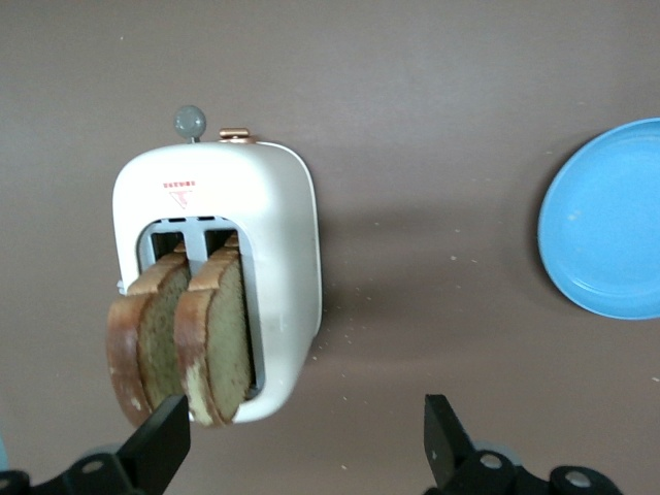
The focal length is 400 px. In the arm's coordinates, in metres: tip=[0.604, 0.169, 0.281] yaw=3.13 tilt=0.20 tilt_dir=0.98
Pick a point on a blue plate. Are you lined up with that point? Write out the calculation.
Blue plate: pixel (599, 224)
Where the gripper would land: (353, 241)
Error right in the image: about 0.253 m
Error up in the image: about 0.021 m
Image right, in the arm's axes = (cos(yaw), sin(yaw)) = (cos(3.13), sin(3.13)) = (-1.000, 0.012)
Image up, in the arm's axes = (-sin(yaw), cos(yaw)) = (-0.012, -1.000)
Move = error right * image right + error up * image up = 0.253 * (-1.000, 0.012) + 0.021 * (-0.012, -1.000) = (-0.253, -0.018) m
Goal = tip + move = (0.604, 0.169) + (-0.253, -0.018) = (0.351, 0.151) m
Distance to move = sqrt((-0.253)^2 + (-0.018)^2) = 0.254 m
Lined up (within 0.02 m)? 0.254 >= 0.02, so no
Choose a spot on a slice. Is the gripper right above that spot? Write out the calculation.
Slice: pixel (211, 340)
Where the gripper would land: (353, 241)
Error right in the image: about -0.071 m
Error up in the image: about -0.009 m
Image right, in the arm's axes = (cos(yaw), sin(yaw)) = (cos(3.13), sin(3.13)) = (-1.000, 0.012)
Image up, in the arm's axes = (-sin(yaw), cos(yaw)) = (-0.012, -1.000)
Move = error right * image right + error up * image up = -0.071 * (-1.000, 0.012) + (-0.009) * (-0.012, -1.000) = (0.071, 0.008) m
Goal = tip + move = (0.604, 0.169) + (0.071, 0.008) = (0.675, 0.177) m
Distance to move = sqrt(0.071^2 + 0.008^2) = 0.071 m
Lined up (within 0.02 m)? 0.071 >= 0.02, so no
